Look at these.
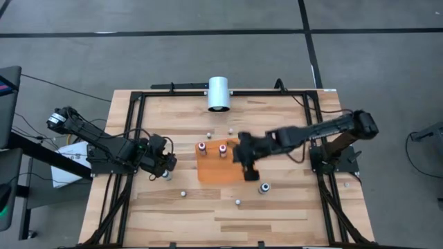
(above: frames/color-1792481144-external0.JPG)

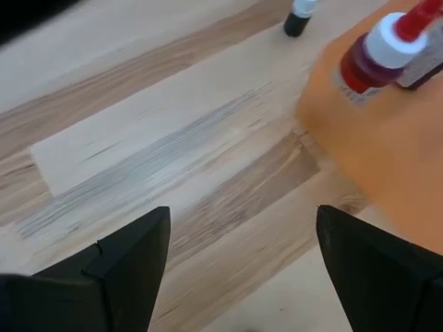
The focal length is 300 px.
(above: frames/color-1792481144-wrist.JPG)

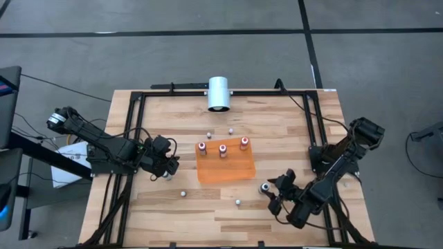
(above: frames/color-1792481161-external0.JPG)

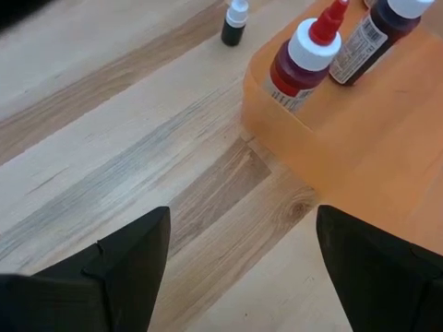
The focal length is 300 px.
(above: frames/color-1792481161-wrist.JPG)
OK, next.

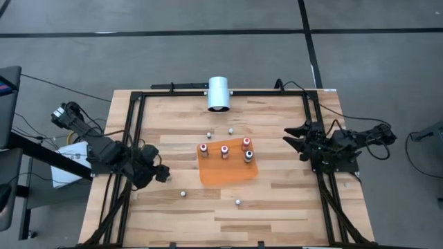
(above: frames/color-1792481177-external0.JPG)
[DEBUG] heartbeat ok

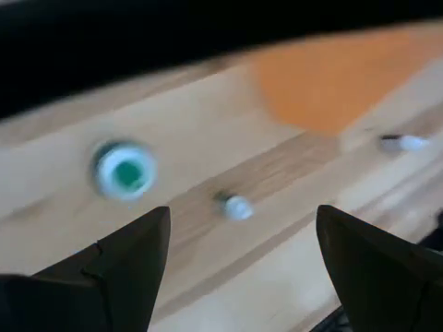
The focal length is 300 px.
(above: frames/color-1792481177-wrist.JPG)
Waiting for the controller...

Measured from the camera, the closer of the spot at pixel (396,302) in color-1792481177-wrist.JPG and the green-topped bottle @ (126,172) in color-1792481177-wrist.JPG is the spot at pixel (396,302) in color-1792481177-wrist.JPG.
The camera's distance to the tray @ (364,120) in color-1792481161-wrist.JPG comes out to 280 mm.
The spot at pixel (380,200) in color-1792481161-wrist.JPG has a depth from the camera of 257 mm.
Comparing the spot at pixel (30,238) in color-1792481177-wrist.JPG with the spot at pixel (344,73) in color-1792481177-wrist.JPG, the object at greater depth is the spot at pixel (344,73) in color-1792481177-wrist.JPG.
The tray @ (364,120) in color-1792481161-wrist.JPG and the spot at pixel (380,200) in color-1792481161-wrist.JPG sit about 76 mm from each other.
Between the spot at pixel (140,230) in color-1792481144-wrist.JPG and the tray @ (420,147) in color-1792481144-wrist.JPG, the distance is 267 mm.
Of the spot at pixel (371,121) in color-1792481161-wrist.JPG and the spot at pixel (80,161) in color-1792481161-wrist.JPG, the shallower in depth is the spot at pixel (80,161) in color-1792481161-wrist.JPG.
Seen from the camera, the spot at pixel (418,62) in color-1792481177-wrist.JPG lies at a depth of 390 mm.
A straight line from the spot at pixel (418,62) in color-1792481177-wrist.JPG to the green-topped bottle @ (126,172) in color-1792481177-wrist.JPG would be 413 mm long.
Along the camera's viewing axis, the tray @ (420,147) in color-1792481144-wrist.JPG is 261 mm out.
